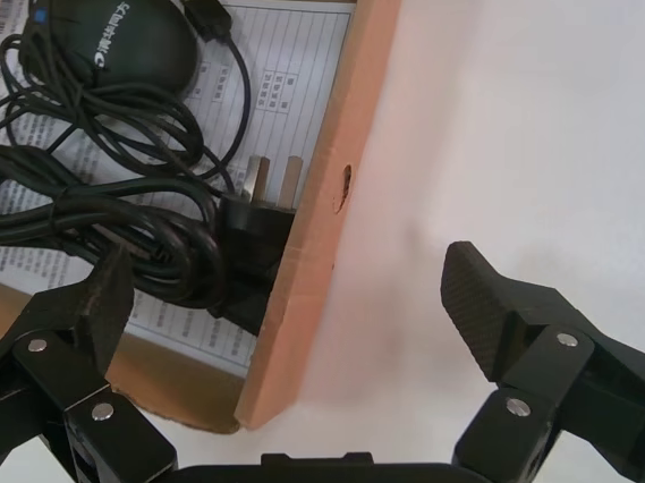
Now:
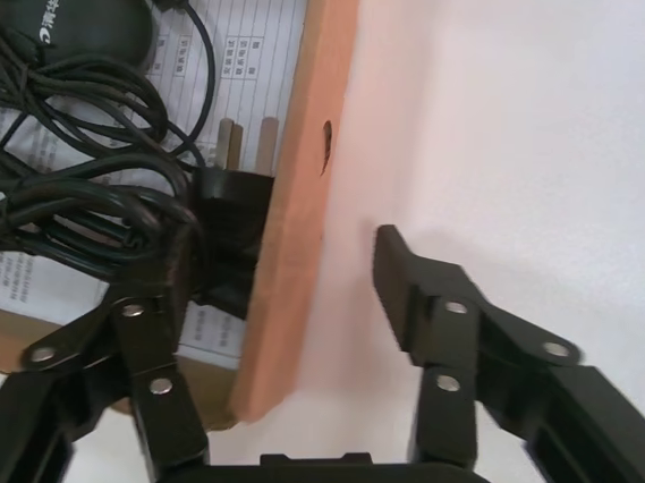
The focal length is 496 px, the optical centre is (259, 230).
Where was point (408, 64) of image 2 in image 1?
[428, 106]
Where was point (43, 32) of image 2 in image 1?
[98, 56]
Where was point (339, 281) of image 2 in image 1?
[355, 299]
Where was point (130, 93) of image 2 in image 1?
[170, 117]
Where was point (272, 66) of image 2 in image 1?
[304, 100]
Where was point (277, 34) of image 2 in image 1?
[310, 71]
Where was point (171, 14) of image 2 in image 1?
[214, 44]
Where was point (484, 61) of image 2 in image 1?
[497, 108]
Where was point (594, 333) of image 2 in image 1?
hidden
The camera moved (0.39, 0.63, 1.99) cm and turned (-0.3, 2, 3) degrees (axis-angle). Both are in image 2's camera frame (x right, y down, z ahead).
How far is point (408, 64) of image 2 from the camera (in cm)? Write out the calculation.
Match in image 1: (428, 106)
Lens distortion: small
Corrected for the turn = (428, 106) rotated by (0.3, -2, -3) degrees = (402, 96)
Shift in y = 96 − 64 = 32 px
Pixels from centre = 96 − 230 = -134 px
Depth = (focal length × move down − pixels from centre × move ahead) / shift = (496 × 0.63 − (-134) × 1.99) / 32 = (312.48 − (-266.66)) / 32 = 579.14 / 32 = 18.1 cm
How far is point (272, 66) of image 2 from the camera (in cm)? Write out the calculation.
Match in image 1: (304, 100)
Lens distortion: small
Corrected for the turn = (304, 100) rotated by (0.3, -2, -3) degrees = (280, 96)
Shift in y = 96 − 66 = 30 px
Pixels from centre = 96 − 230 = -134 px
Depth = (focal length × move down − pixels from centre × move ahead) / shift = (496 × 0.63 − (-134) × 1.99) / 30 = (312.48 − (-266.66)) / 30 = 579.14 / 30 = 19.3 cm
